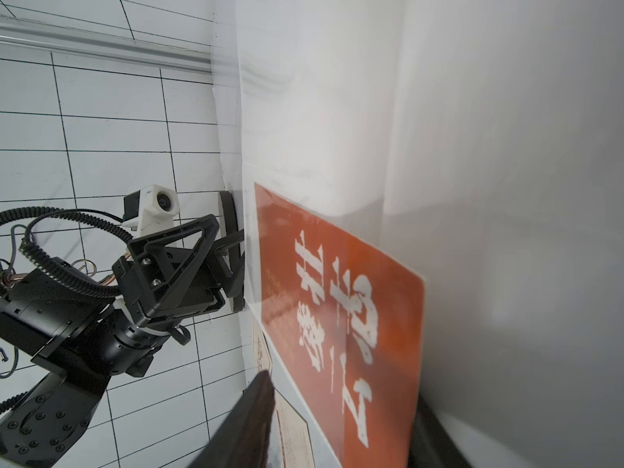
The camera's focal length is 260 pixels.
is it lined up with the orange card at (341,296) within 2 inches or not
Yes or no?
yes
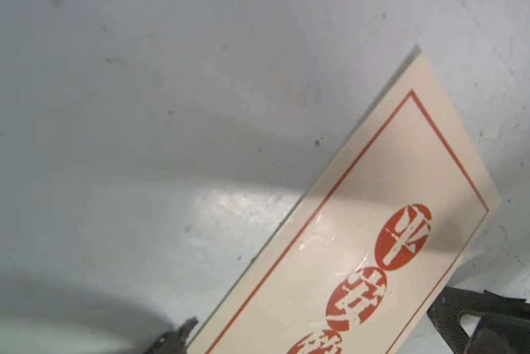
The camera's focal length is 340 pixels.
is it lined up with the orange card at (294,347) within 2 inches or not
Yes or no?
yes
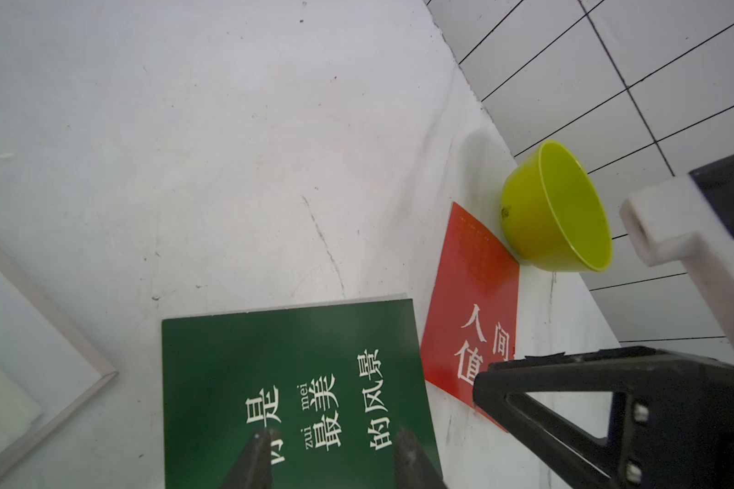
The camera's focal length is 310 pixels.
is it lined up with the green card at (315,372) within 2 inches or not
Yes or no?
yes
